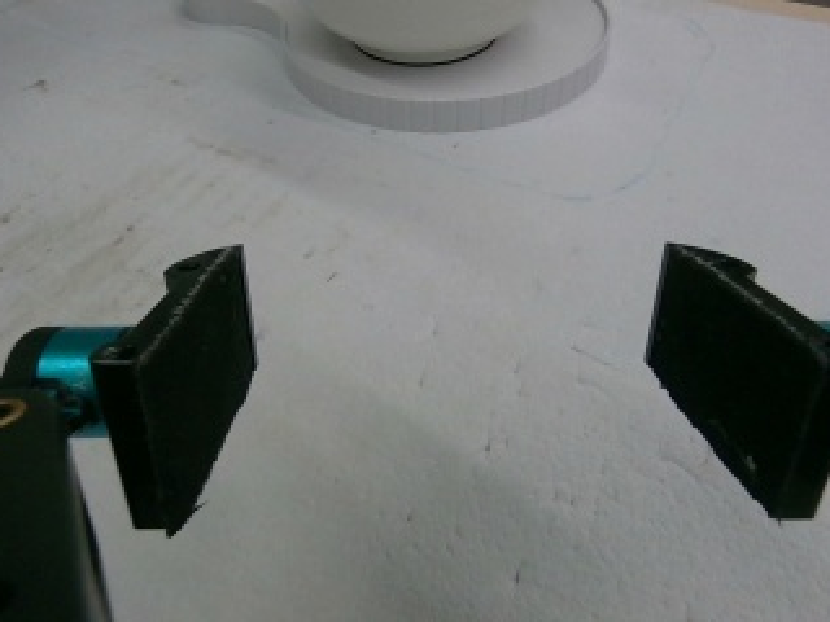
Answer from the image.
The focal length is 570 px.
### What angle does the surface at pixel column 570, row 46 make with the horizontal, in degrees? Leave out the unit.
3

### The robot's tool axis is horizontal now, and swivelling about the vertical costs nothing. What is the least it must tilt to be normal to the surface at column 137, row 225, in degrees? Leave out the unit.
90

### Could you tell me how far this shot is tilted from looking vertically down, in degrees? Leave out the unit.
40

